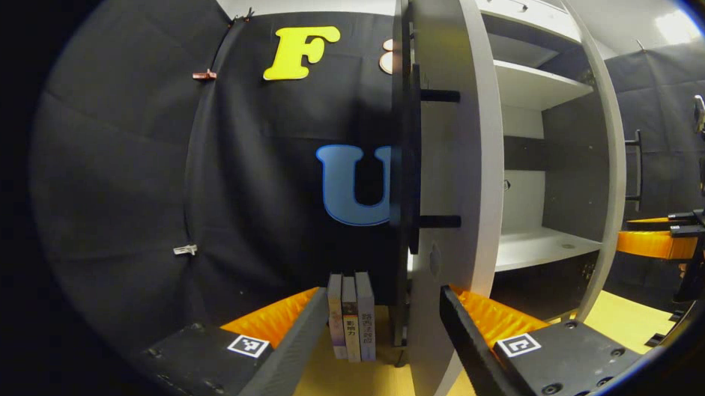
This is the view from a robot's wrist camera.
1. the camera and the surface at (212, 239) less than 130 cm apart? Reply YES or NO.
YES
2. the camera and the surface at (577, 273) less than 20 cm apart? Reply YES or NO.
NO
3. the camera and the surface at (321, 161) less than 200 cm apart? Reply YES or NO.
YES
